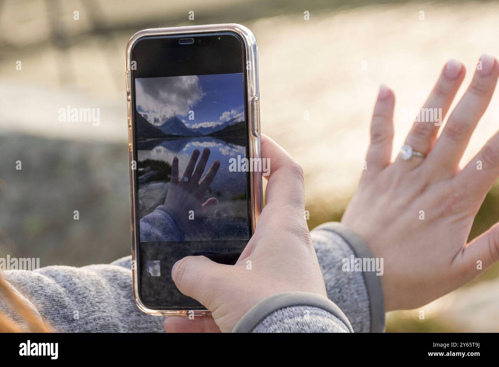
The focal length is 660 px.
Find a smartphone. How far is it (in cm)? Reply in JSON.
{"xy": [190, 154], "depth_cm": 37.0}
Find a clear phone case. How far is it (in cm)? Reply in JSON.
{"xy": [251, 129], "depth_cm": 36.7}
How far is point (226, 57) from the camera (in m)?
0.371
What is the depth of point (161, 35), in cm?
37.7
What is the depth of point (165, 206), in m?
0.373
